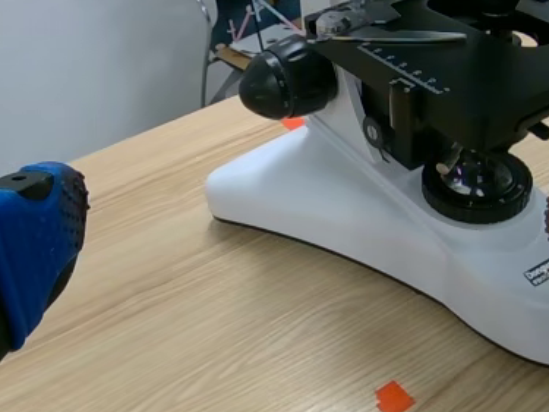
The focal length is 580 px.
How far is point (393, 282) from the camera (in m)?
0.406
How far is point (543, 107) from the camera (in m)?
0.238
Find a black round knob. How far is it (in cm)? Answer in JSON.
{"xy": [290, 81], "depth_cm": 37.0}
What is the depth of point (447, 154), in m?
0.351
